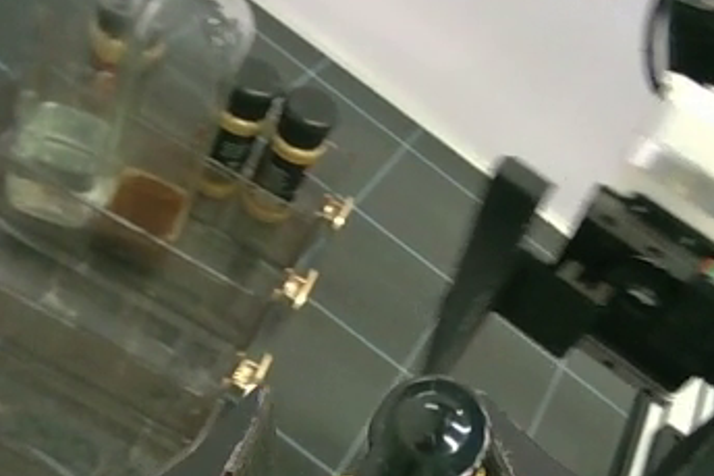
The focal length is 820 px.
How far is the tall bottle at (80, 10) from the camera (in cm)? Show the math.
Actual size ~ 5.4 cm
Opposite edges: (30, 0), (134, 21)
Apparent size = sqrt((134 - 30)**2 + (21 - 0)**2) = 106 px
Distance from the camera = focal length * actual size / apparent size = 820 * 5.4 / 106 = 41.8 cm
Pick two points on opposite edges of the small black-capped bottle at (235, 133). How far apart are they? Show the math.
Actual size ~ 10.7 cm
Opposite edges: (206, 194), (269, 65)
Apparent size = sqrt((269 - 206)**2 + (194 - 65)**2) = 144 px
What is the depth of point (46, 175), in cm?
51.9
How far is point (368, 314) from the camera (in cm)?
61.9
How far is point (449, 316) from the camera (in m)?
0.32
